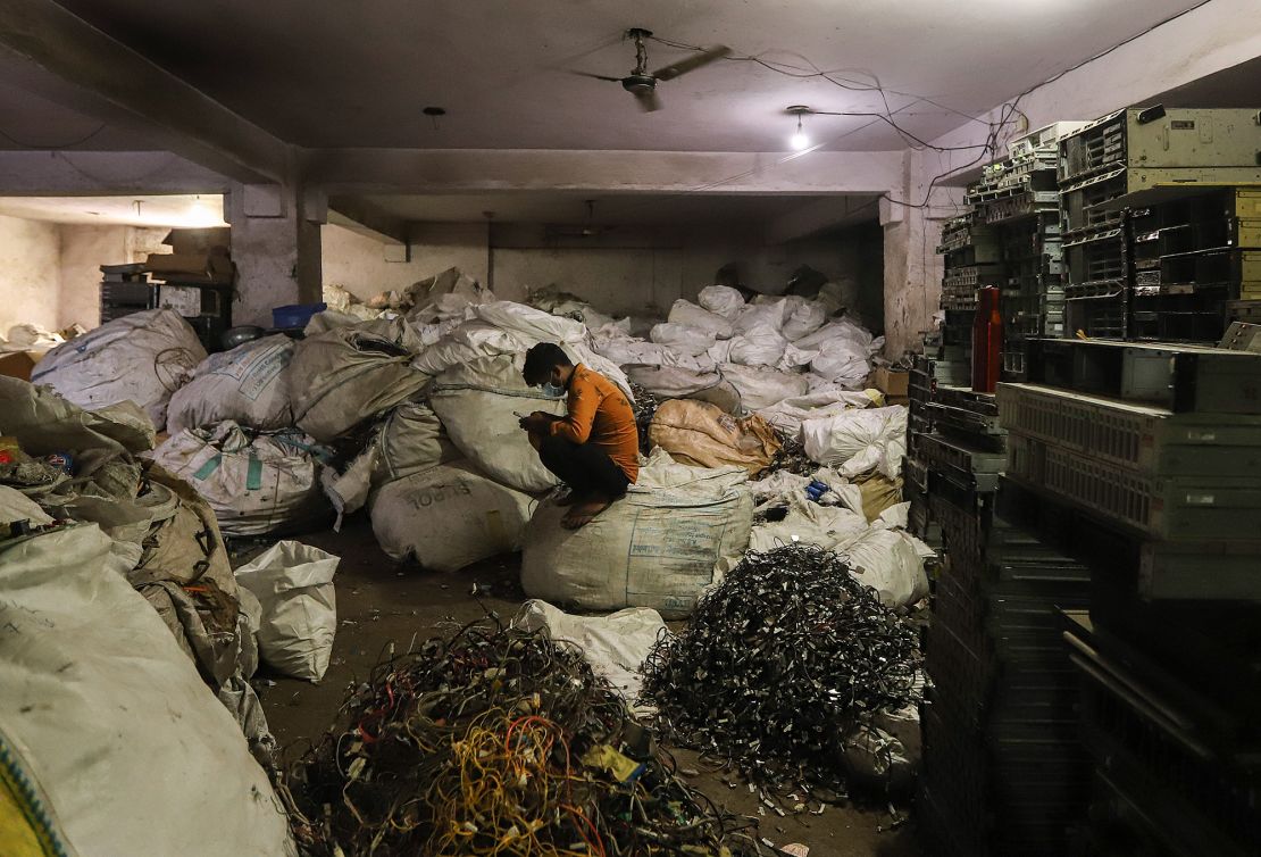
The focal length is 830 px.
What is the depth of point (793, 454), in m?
5.164
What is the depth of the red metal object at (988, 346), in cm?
228.7
